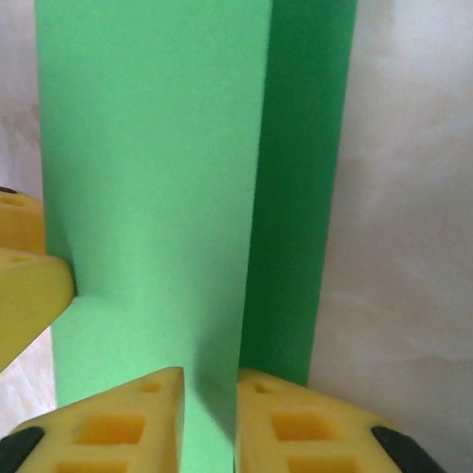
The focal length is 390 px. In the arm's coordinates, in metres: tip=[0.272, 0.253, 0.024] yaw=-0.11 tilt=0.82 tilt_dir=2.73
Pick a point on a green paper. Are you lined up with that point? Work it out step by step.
Green paper: at (152, 84)
Where the gripper would land if lowered straight down: (208, 387)
Error right in the picture ≈ -0.017 m
Error up in the picture ≈ 0.071 m
Picture right, in the arm's axes = (cos(yaw), sin(yaw)) = (cos(-0.11), sin(-0.11)) = (0.994, -0.110)
Picture up, in the arm's axes = (-sin(yaw), cos(yaw)) = (0.110, 0.994)
Move = error right × picture right + error up × picture up = -0.017 × (0.994, -0.110) + 0.071 × (0.110, 0.994) = (-0.009, 0.072) m
Goal = tip + move = (0.272, 0.253) + (-0.009, 0.072) = (0.263, 0.325) m
Length of the move = √((-0.009)² + 0.072²) = 0.073 m
Lined up (within 0.02 m)? 0.073 ≥ 0.02, so no
